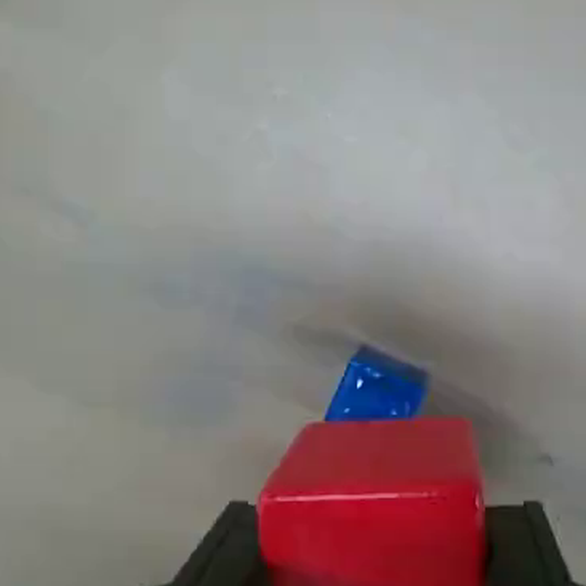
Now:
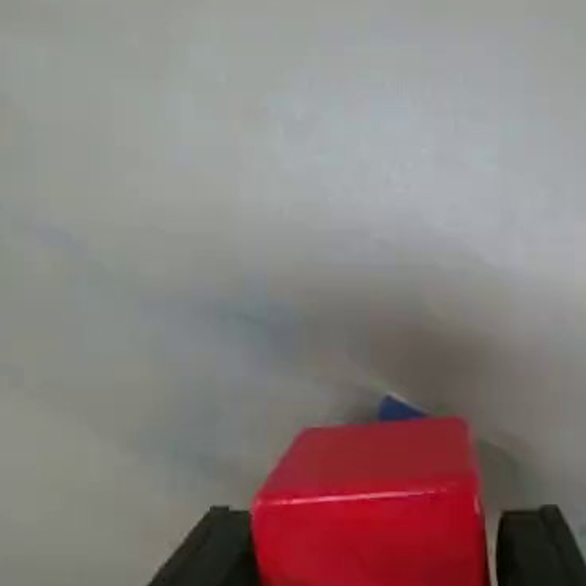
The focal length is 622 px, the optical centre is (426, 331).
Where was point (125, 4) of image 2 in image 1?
[127, 3]
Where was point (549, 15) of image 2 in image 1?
[496, 5]
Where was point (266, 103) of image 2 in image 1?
[252, 87]
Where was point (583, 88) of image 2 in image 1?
[527, 68]
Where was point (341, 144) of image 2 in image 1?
[318, 122]
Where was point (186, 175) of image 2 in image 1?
[184, 152]
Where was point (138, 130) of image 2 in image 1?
[141, 114]
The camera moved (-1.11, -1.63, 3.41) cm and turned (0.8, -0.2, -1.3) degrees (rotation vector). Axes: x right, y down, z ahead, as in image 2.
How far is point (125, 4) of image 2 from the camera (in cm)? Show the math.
Same point in image 1: (127, 3)
Lens distortion: small
Corrected for the turn = (127, 3) rotated by (-0.8, 0.2, 1.3) degrees = (139, 8)
Disparity in x = 139 - 125 = 14 px
Pixels from centre = 139 - 426 = -287 px
Depth = (focal length * move right - pixels from centre * move ahead) / disparity = (622 * (-1.11) - (-287) * 3.41) / 14 = (-690.42 - (-978.67)) / 14 = 288.25 / 14 = 20.6 cm
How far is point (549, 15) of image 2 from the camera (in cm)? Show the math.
Same point in image 1: (496, 5)
Lens distortion: small
Corrected for the turn = (496, 5) rotated by (-0.8, 0.2, 1.3) degrees = (505, 18)
Disparity in x = 505 - 549 = -44 px
Pixels from centre = 505 - 426 = 79 px
Depth = (focal length * move right - pixels from centre * move ahead) / disparity = (622 * (-1.11) - 79 * 3.41) / (-44) = (-690.42 - 269.39) / (-44) = -959.81 / (-44) = 21.8 cm
